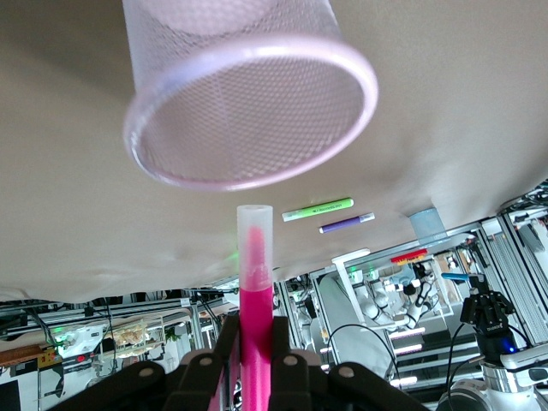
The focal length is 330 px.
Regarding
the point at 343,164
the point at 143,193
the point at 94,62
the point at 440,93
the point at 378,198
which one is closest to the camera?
the point at 94,62

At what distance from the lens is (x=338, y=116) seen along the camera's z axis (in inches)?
5.72

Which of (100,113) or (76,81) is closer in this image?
(76,81)

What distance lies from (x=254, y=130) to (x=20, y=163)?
0.21m

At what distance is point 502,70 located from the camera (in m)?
0.31

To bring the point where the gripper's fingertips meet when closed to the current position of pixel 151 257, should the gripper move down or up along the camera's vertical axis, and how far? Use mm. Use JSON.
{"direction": "down", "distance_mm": 31}

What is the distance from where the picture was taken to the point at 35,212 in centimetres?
34.1

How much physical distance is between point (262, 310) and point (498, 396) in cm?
64.2

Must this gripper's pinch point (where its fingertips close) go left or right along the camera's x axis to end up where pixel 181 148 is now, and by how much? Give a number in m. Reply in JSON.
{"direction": "left", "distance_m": 0.031}

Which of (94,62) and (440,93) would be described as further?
(440,93)

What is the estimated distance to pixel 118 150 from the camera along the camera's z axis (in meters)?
0.27

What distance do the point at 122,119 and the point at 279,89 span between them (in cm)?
13.6

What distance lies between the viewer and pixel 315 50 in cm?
8.6

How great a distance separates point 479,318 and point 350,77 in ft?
2.23

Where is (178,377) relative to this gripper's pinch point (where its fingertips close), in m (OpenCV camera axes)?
(-0.024, -0.004, -0.050)

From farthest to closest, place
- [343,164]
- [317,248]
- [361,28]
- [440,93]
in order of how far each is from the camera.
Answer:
1. [317,248]
2. [343,164]
3. [440,93]
4. [361,28]

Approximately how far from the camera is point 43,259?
49.0 centimetres

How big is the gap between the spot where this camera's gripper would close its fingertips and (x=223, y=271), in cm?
89.9

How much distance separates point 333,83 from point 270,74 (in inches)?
1.47

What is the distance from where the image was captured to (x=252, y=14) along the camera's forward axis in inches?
6.12

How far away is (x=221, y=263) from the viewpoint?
2.951 feet

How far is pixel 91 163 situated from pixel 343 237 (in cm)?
85.0

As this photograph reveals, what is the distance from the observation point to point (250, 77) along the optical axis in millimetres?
166

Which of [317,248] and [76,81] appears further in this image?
[317,248]

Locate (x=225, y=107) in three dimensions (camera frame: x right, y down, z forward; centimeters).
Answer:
(-2.5, -5.0, 16.4)

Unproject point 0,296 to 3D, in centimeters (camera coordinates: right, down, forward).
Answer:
(-52.2, 16.5, 62.2)

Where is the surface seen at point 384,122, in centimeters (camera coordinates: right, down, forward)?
(11.5, -9.2, 35.1)
